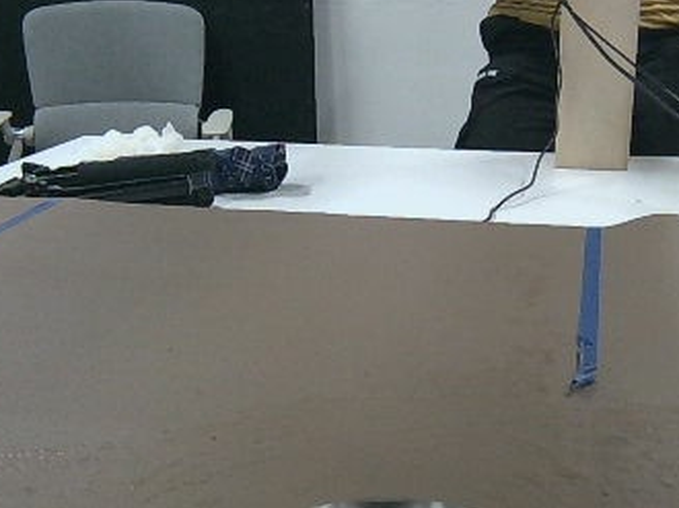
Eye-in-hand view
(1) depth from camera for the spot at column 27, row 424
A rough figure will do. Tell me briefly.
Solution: About 40 cm.
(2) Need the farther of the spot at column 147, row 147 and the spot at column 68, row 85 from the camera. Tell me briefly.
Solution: The spot at column 68, row 85.
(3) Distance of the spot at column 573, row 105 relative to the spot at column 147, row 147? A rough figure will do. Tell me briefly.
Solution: Close to 56 cm.
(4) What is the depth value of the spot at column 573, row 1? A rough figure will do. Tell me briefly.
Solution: 117 cm.
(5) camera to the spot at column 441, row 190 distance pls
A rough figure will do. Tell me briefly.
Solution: Depth: 115 cm.
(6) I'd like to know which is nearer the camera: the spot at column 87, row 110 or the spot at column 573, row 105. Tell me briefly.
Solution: That would be the spot at column 573, row 105.
